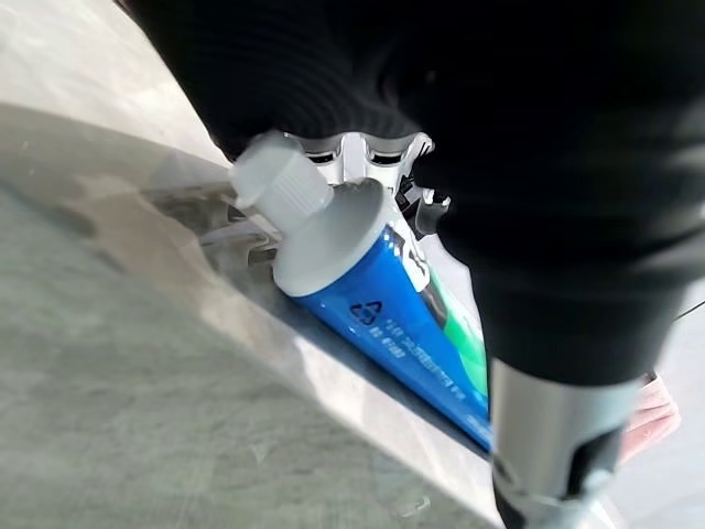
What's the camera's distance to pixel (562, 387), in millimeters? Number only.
66
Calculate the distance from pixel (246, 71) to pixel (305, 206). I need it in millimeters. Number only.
55
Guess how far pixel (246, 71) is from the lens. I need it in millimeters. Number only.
72
